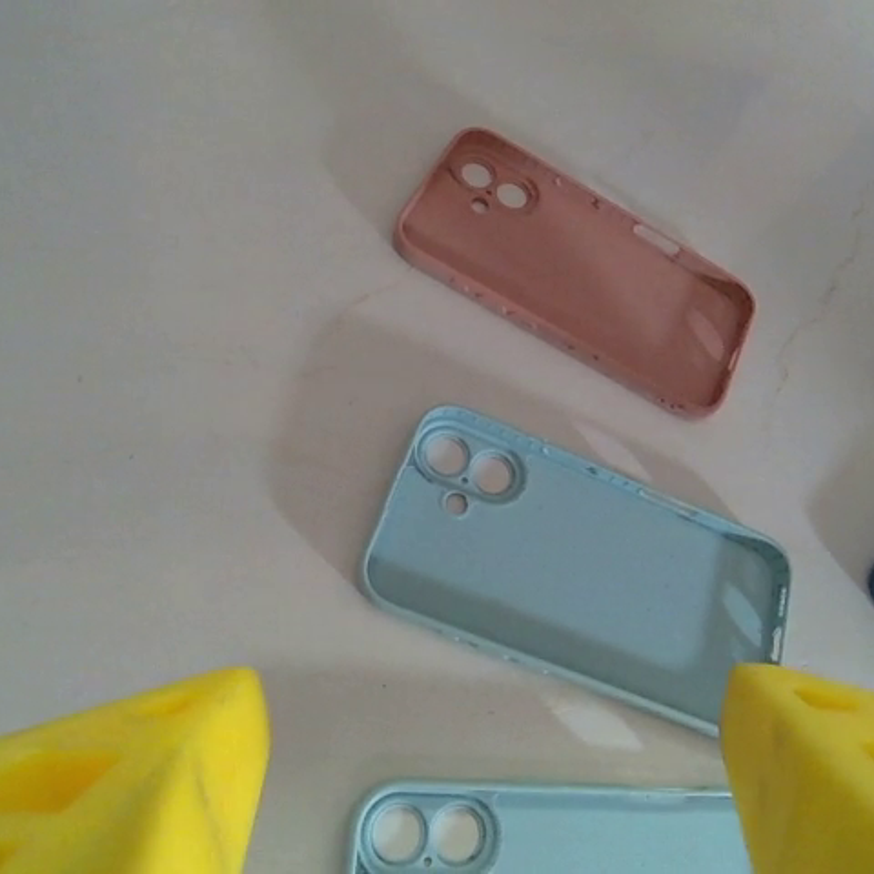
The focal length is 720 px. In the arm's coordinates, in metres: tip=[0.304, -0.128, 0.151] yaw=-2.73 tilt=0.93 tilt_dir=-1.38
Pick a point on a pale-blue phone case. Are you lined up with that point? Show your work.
Pale-blue phone case: pixel (581, 594)
Going straight down, the gripper lands at: (365, 745)
Gap right in the image ≈ 0.071 m
Gap up in the image ≈ 0.049 m
Image right, in the arm's axes = (cos(yaw), sin(yaw)) = (cos(-2.73), sin(-2.73)) = (-0.916, -0.400)
Image up, in the arm's axes = (-sin(yaw), cos(yaw)) = (0.400, -0.916)
Move = gap right * image right + gap up * image up = 0.071 * (-0.916, -0.400) + 0.049 * (0.400, -0.916) = (-0.045, -0.073) m
New position = tip + move = (0.304, -0.128) + (-0.045, -0.073) = (0.259, -0.201) m
Distance to move = sqrt((-0.045)^2 + (-0.073)^2) = 0.086 m
Lined up (within 0.02 m)? 0.086 >= 0.02, so no
